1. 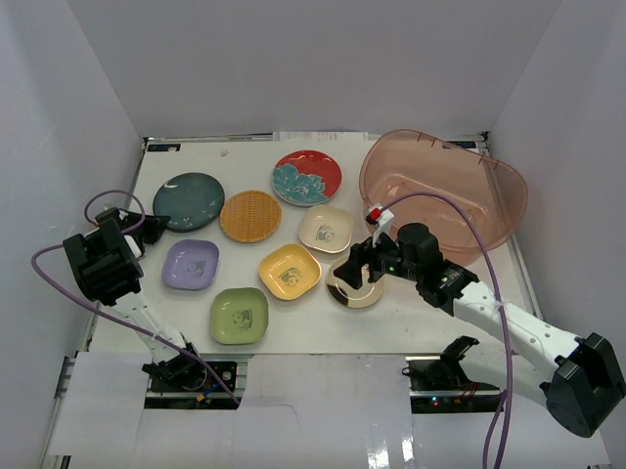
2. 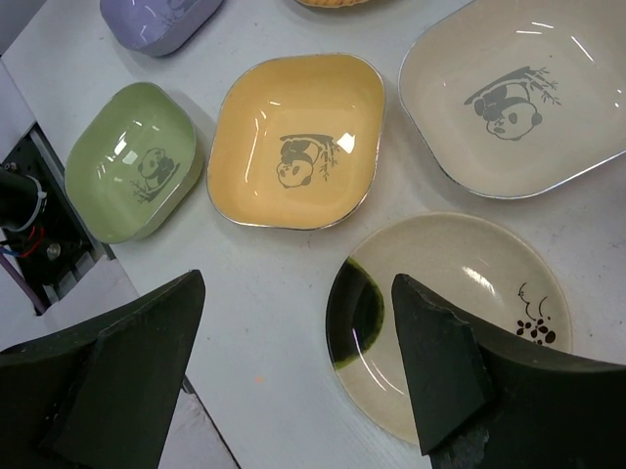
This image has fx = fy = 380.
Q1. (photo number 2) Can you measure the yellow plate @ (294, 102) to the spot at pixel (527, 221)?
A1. 21.0 cm.

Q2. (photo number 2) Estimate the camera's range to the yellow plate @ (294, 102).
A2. 33.7 cm.

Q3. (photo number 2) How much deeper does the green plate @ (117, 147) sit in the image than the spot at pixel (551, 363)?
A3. 33.4 cm.

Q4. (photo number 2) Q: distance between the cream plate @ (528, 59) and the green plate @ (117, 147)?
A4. 38.6 cm.

